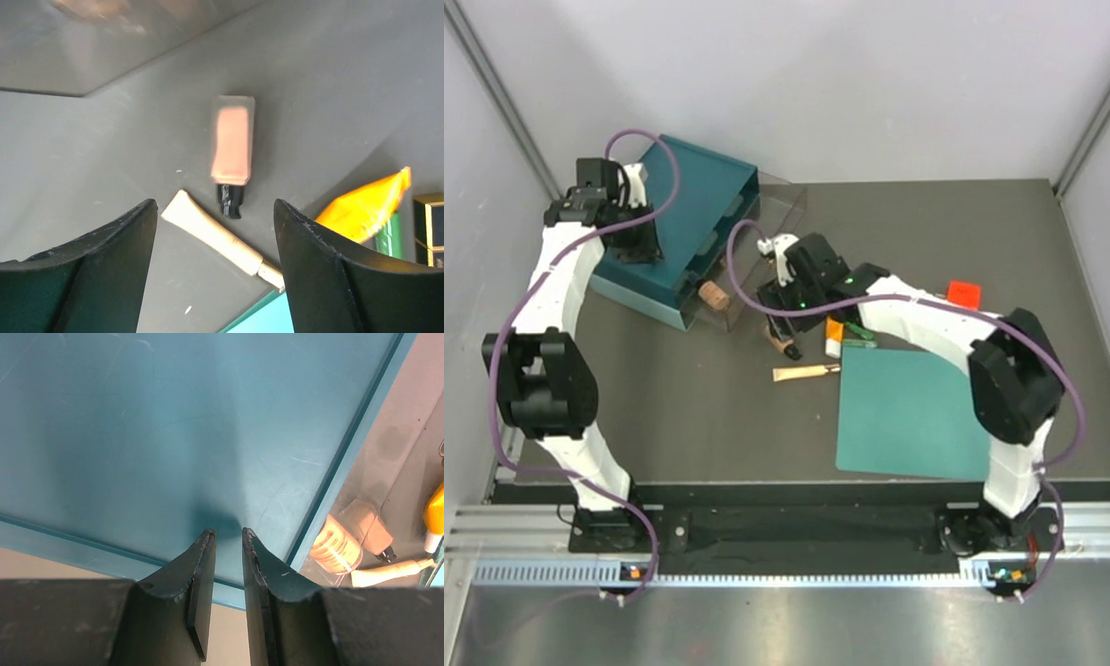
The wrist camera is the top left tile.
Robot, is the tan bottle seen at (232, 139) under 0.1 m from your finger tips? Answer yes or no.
yes
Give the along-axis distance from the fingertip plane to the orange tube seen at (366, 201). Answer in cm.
3.2 cm
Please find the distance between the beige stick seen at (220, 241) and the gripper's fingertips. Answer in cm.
10.0 cm
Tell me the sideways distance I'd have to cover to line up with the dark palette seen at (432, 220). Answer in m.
right: 0.163 m
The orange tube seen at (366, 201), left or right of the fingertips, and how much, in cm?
right: 11.4 cm
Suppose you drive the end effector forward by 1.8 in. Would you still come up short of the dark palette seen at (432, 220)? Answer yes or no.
no
